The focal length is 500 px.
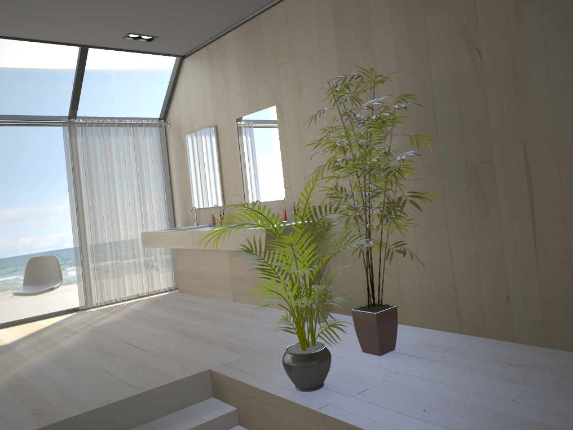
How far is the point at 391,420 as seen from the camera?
2209 millimetres

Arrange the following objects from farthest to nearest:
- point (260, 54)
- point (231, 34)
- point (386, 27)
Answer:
point (231, 34), point (260, 54), point (386, 27)

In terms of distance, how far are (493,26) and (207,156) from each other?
336 cm

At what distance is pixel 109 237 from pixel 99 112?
35.6 ft

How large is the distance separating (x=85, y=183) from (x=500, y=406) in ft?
15.4

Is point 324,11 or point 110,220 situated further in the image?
point 110,220

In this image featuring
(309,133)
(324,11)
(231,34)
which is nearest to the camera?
(324,11)

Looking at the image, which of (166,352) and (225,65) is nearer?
(166,352)

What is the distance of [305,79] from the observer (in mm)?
4162

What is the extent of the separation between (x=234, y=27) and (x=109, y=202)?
2.42 m

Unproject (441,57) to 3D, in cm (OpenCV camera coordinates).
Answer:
(100, -101, 316)

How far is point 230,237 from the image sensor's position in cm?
434

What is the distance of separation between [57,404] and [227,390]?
0.93m

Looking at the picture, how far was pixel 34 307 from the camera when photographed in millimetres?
14430

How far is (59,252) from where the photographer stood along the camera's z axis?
48.4ft

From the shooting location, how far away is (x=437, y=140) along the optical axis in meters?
3.26

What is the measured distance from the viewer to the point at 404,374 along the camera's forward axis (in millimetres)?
2715

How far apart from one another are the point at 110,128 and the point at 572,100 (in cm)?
474

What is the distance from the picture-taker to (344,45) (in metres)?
3.79

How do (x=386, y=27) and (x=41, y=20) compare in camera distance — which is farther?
(x=41, y=20)

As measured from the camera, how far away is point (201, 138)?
218 inches

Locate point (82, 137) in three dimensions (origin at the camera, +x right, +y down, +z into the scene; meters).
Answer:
(-2.26, -0.86, 5.48)

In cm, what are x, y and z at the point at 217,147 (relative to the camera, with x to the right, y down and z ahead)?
(-74, -73, 531)
